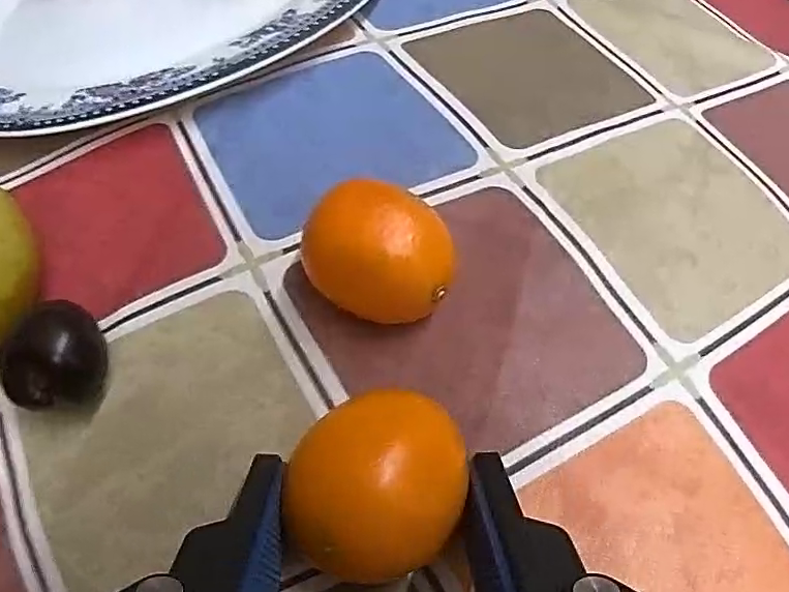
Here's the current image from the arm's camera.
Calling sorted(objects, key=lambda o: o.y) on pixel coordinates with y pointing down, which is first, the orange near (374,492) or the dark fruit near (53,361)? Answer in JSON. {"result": "the dark fruit"}
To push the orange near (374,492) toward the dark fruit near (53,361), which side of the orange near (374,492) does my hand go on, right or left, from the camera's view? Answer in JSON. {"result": "right"}
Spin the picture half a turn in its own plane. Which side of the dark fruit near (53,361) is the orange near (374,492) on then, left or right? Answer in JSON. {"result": "left"}
